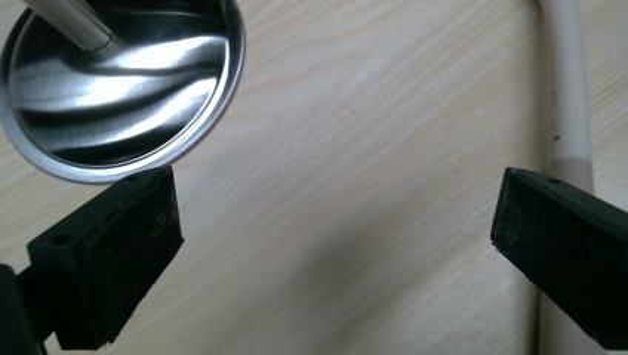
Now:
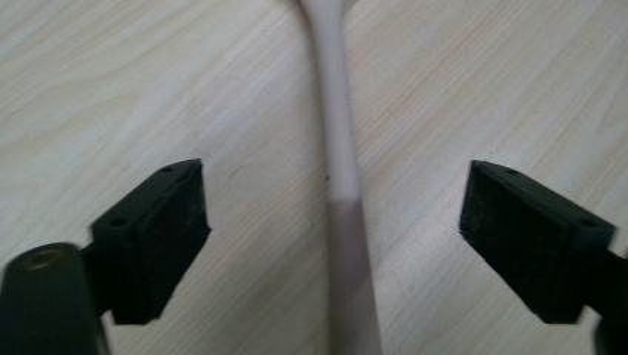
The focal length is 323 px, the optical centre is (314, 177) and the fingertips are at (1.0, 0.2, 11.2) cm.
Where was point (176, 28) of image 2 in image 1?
[404, 0]
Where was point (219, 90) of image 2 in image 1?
[440, 55]
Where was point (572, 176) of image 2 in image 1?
out of view
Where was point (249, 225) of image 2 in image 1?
[459, 176]
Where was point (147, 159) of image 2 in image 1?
[372, 106]
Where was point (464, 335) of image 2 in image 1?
out of view
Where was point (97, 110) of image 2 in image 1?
[333, 62]
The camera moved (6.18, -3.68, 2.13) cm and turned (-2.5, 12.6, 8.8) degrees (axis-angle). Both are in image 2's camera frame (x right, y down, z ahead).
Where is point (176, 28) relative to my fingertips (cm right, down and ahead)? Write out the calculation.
In image 1: (404, 0)
Lens distortion: small
Corrected for the turn = (404, 0) rotated by (2.5, -12.6, -8.8) degrees = (304, -20)
Disparity in x = 304 - 176 = 128 px
Pixels from centre = 304 - 314 = -10 px
Depth = (focal length * move right - pixels from centre * move ahead) / disparity = (323 * 6.18 - (-10) * 2.13) / 128 = (1996.14 - (-21.3)) / 128 = 2017.44 / 128 = 15.8 cm
Right of the camera = (x - centre x) * depth / focal length = (176 - 314) * 15.8 / 323 = -6.8 cm
Down from the camera = (y - centre y) * depth / focal length = (28 - 177) * 15.8 / 323 = -7.3 cm
Offset = (right, down, depth) - fingertips = (-6.8, -7.3, 15.8) - (1.0, 0.2, 11.2) = (-7.8, -7.5, 4.6) cm
If I closed now, would that point be between the fingertips? no
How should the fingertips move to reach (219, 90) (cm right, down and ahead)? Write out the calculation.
In image 1: (440, 55)
Lens distortion: small
Corrected for the turn = (440, 55) rotated by (2.5, -12.6, -8.8) degrees = (345, 33)
Disparity in x = 345 - 219 = 126 px
Pixels from centre = 345 - 314 = 31 px
Depth = (focal length * move right - pixels from centre * move ahead) / disparity = (323 * 6.18 - 31 * 2.13) / 126 = (1996.14 - 66.03) / 126 = 1930.11 / 126 = 15.3 cm
Right of the camera = (x - centre x) * depth / focal length = (219 - 314) * 15.3 / 323 = -4.5 cm
Down from the camera = (y - centre y) * depth / focal length = (90 - 177) * 15.3 / 323 = -4.1 cm
Offset = (right, down, depth) - fingertips = (-4.5, -4.1, 15.3) - (1.0, 0.2, 11.2) = (-5.5, -4.3, 4.1) cm
If I closed now, would that point be between the fingertips? no
